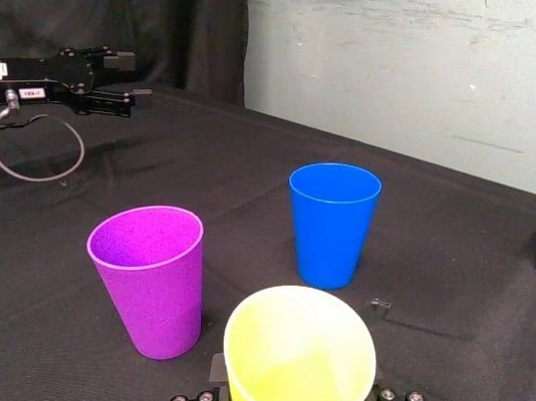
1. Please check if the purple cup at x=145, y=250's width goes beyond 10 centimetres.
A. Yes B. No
B. No
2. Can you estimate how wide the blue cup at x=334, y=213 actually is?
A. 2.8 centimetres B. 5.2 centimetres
B. 5.2 centimetres
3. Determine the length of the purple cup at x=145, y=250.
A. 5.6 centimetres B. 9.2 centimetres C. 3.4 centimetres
B. 9.2 centimetres
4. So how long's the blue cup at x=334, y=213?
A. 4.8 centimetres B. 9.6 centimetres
B. 9.6 centimetres
